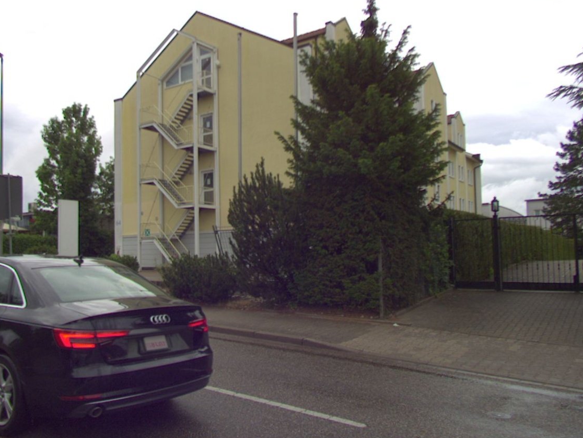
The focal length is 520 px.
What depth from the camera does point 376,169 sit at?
10.2 metres

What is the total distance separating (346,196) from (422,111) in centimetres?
229

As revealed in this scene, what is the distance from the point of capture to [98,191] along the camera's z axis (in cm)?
3919

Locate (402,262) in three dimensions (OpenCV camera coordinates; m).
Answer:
(2.18, 0.85, 10.95)

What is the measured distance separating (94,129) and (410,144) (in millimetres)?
31091

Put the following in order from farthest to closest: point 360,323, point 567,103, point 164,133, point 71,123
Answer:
point 71,123, point 164,133, point 567,103, point 360,323

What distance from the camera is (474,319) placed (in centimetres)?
1075

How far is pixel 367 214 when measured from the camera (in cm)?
1120

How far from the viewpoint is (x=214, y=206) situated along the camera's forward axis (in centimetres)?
2866

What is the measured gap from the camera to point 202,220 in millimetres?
29205

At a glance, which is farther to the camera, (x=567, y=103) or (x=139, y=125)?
(x=139, y=125)

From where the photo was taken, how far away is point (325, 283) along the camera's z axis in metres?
11.0

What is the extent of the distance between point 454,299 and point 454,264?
1.39 meters

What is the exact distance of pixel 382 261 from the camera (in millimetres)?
10626

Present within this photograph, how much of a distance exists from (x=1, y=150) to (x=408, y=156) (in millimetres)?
15682

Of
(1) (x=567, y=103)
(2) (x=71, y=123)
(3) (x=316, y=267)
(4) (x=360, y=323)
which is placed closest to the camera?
(4) (x=360, y=323)

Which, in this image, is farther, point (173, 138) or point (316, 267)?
point (173, 138)

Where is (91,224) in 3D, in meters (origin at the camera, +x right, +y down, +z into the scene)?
(-14.57, 0.36, 36.39)

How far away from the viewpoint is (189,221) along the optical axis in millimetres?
29733

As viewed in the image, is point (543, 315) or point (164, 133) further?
point (164, 133)

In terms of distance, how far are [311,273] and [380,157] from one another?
2789 millimetres

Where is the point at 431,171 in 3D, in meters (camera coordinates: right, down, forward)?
(2.85, -0.94, 11.49)

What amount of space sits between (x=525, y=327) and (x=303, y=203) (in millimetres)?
4589
